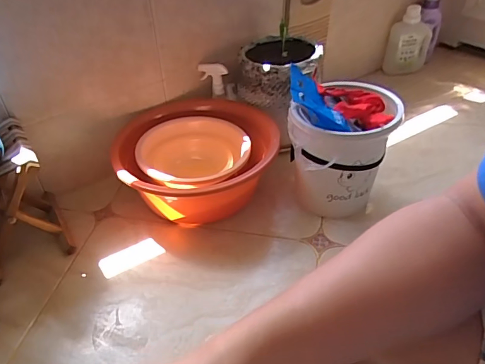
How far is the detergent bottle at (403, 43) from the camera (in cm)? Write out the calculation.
Endpoints: (418, 4), (399, 74)
True span: about 28.7 cm
Apparent span = sqrt((418 - 399)^2 + (74 - 4)^2) = 73 px
Focal length: about 400 px
Depth = focal length * true span / apparent span = 400 * 28.7 / 73 = 157.3 cm
